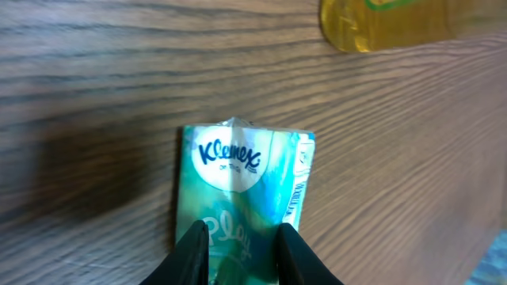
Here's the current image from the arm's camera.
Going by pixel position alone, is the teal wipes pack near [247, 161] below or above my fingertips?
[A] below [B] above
[B] above
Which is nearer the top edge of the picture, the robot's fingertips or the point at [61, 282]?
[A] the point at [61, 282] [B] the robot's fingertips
[B] the robot's fingertips
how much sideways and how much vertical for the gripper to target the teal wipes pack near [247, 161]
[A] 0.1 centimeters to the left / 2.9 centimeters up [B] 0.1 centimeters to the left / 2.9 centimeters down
[A] 0.1 centimeters to the left / 2.9 centimeters up
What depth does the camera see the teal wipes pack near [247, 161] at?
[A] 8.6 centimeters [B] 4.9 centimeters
[A] 8.6 centimeters
